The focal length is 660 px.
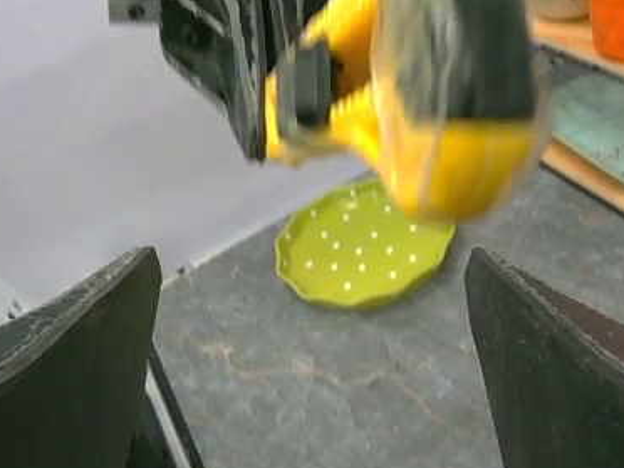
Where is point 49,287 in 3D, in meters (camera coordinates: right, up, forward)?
(-0.315, -0.063, 0.799)

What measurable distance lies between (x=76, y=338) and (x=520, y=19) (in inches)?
3.12

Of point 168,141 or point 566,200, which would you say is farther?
point 168,141

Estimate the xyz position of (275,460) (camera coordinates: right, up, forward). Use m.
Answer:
(-0.029, -0.185, 0.559)

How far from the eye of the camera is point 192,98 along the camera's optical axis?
2.497ft

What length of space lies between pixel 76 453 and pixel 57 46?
0.653m

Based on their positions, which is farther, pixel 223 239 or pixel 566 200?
pixel 223 239

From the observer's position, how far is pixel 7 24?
0.637 metres

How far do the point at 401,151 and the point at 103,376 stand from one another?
70 millimetres

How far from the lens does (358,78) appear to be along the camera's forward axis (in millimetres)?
99

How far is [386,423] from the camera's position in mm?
555

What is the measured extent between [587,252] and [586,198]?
0.082 m

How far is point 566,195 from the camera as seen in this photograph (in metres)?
0.697

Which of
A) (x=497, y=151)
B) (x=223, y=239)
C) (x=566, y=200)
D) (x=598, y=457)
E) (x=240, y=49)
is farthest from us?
(x=223, y=239)

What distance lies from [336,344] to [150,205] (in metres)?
0.313

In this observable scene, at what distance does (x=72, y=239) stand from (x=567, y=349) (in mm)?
758

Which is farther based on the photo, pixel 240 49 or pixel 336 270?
pixel 336 270

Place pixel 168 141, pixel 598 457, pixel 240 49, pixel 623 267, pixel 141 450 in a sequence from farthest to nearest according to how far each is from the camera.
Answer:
pixel 168 141 > pixel 623 267 > pixel 141 450 > pixel 240 49 > pixel 598 457

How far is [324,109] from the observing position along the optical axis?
0.337ft

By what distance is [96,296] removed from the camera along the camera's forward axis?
0.393ft

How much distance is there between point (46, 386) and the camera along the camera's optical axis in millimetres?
90

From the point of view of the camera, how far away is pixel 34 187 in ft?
2.395

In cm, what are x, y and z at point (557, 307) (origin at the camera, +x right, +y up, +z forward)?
(4.1, -1.2, 11.0)
